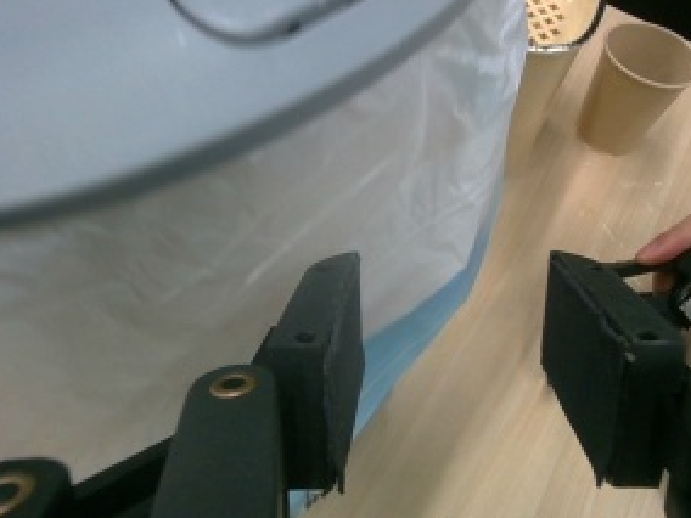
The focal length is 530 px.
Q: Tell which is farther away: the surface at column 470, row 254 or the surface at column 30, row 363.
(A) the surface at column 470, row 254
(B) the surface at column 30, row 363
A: A
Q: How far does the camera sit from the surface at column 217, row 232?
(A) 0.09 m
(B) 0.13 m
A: A
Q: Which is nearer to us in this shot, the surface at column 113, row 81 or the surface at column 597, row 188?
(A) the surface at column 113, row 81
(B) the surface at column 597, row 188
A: A
